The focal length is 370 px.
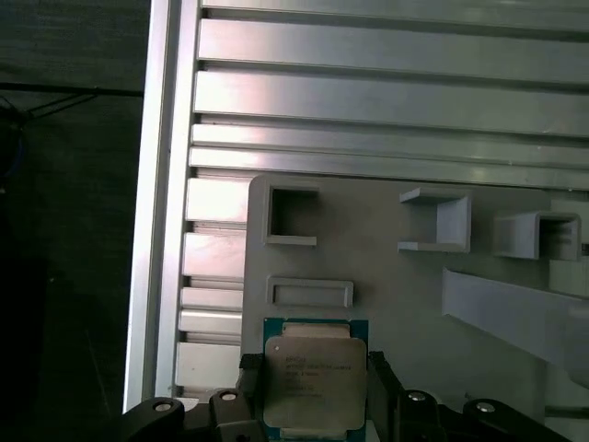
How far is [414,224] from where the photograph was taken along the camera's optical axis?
0.260 metres

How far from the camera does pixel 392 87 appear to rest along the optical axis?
269mm

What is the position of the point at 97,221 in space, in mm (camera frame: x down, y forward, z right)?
(-10, 1115, -601)

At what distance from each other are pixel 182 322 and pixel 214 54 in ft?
0.651

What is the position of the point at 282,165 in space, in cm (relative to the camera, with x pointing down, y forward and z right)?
(-4.4, 26.8, -0.7)

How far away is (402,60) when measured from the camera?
270 millimetres

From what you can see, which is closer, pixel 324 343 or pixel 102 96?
pixel 324 343

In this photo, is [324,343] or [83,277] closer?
[324,343]

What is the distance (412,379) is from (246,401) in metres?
0.185

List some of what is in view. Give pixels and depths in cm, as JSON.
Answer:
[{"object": "cpu", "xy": [310, 379], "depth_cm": 15.1}]

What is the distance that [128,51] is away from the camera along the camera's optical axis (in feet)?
3.763

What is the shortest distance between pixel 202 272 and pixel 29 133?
1.187m

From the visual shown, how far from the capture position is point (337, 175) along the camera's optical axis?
0.880 feet

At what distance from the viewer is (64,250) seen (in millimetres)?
1110

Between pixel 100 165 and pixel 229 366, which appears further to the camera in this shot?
pixel 100 165

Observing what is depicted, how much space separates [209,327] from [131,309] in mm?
59

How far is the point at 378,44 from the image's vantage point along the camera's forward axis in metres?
0.270

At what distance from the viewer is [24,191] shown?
1120mm
